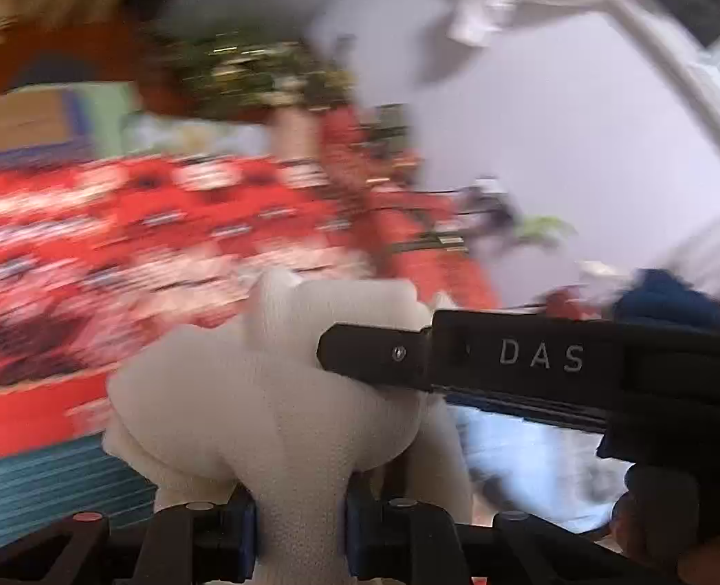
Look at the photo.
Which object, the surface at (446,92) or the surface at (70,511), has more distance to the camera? The surface at (446,92)
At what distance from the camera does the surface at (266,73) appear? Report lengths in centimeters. 150 cm
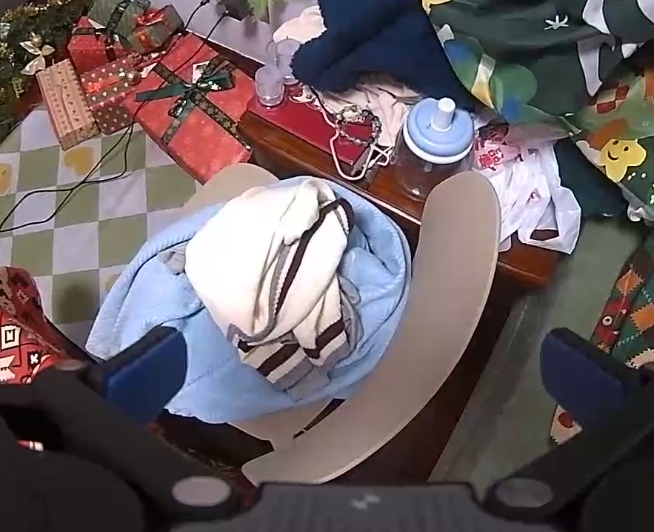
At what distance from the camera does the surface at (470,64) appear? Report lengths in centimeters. 60 cm
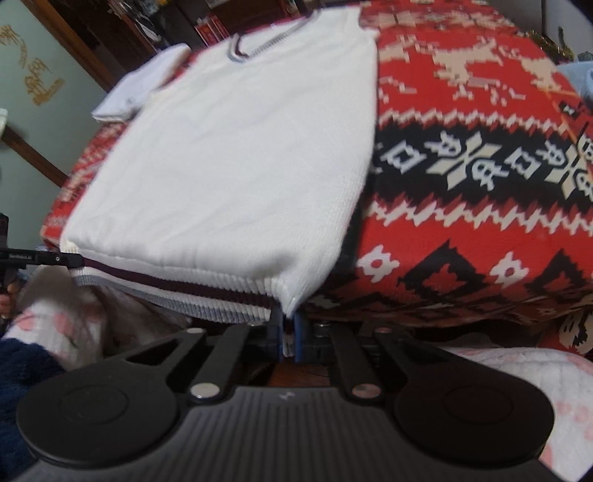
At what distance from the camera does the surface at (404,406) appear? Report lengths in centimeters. 5 cm
